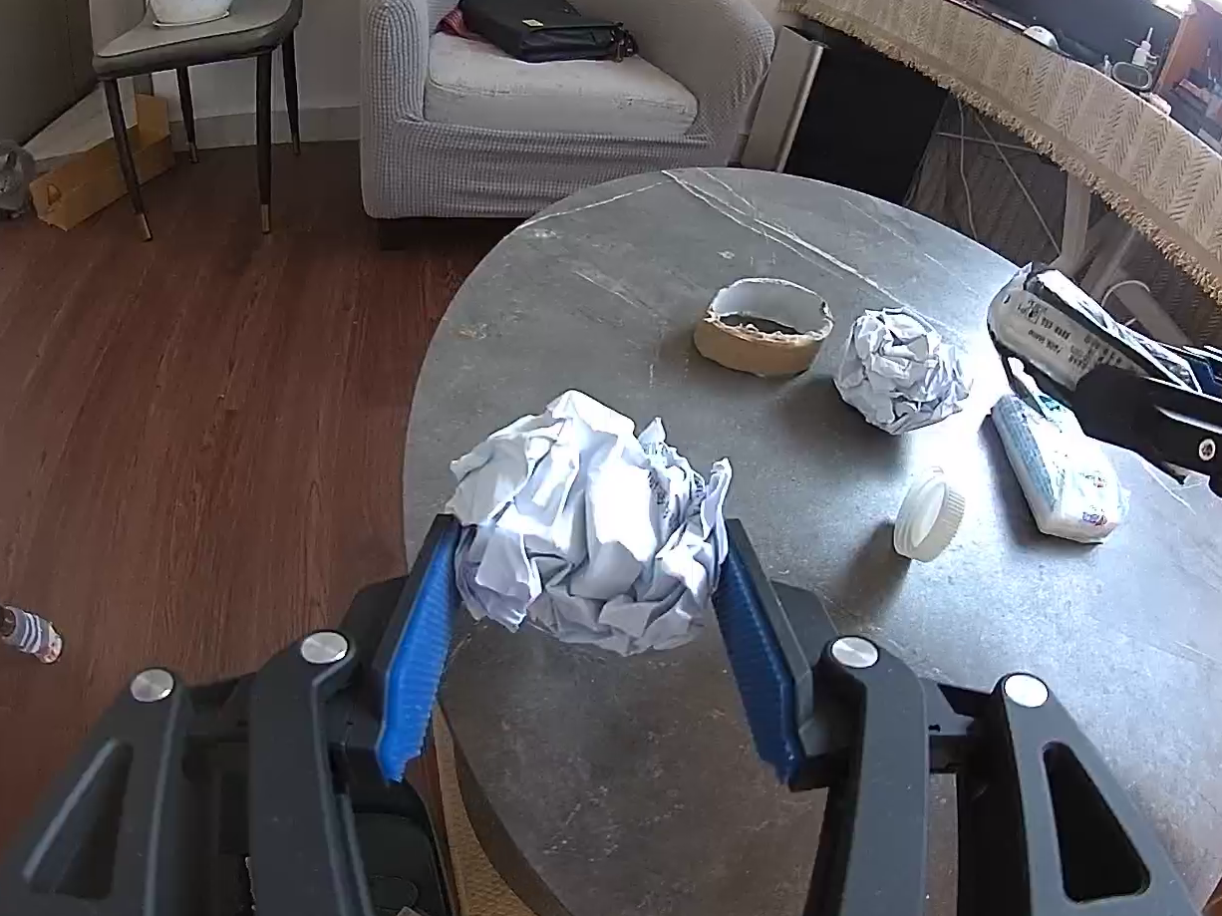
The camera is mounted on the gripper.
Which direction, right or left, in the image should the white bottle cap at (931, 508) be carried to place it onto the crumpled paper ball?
left
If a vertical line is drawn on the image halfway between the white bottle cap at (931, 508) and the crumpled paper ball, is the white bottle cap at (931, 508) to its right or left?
right
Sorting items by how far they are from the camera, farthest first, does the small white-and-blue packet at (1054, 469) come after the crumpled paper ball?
no
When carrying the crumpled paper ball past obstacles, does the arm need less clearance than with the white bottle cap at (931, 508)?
no
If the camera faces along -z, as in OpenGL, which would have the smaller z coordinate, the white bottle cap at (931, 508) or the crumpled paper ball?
the white bottle cap
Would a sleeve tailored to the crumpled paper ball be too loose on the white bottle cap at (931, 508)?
yes
